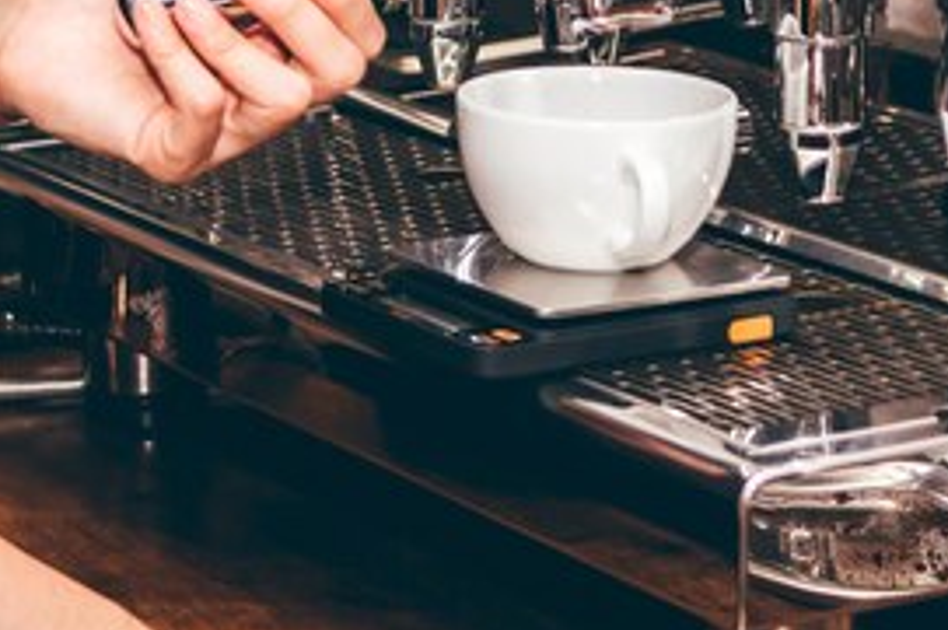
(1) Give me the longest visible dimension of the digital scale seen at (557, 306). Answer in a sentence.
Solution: I make the digital scale seen at (557, 306) about 0.18 m.
